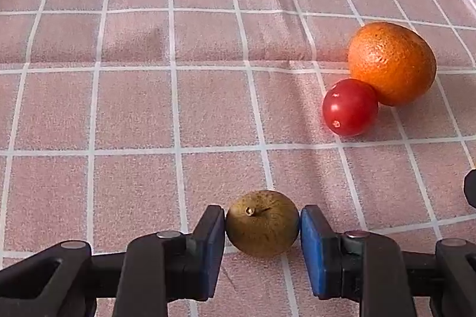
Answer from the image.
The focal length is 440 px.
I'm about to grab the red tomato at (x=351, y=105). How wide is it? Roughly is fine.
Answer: 3 cm
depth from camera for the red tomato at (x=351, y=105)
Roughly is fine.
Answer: 20 cm
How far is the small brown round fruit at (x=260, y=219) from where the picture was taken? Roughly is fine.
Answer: 15 cm
